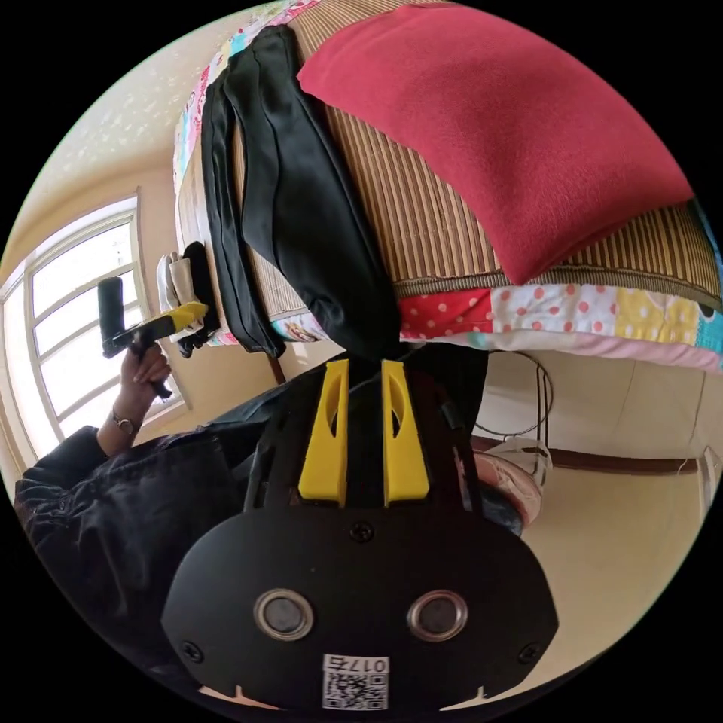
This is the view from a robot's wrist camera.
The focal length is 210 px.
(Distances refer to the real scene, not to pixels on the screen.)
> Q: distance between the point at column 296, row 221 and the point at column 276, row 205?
1.9 in
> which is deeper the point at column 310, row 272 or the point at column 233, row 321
The point at column 233, row 321
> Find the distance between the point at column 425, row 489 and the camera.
2.3 in
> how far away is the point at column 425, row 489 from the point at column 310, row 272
9.0 in
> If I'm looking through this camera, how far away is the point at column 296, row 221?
8.3 in
